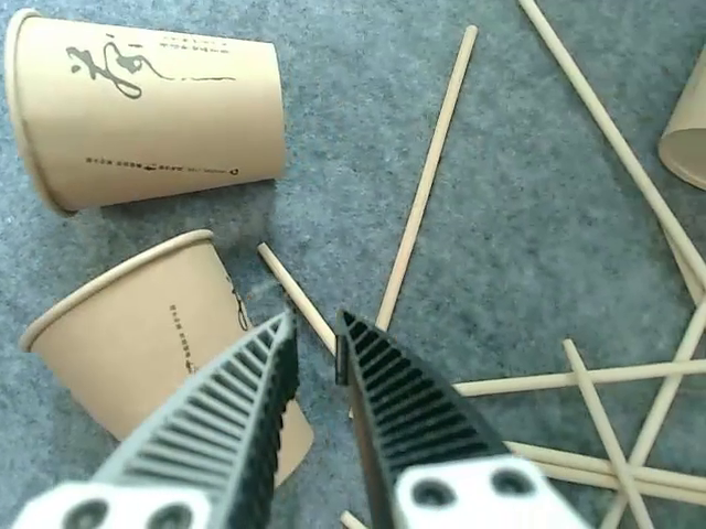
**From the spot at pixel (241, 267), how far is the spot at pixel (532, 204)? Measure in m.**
0.128 metres

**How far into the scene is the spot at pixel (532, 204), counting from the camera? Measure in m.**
0.219 metres

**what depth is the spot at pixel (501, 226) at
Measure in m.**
0.217 metres

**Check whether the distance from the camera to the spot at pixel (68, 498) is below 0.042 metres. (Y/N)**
N

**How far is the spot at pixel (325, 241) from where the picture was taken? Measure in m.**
0.212 metres

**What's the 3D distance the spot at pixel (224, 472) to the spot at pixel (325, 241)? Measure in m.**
0.136 metres

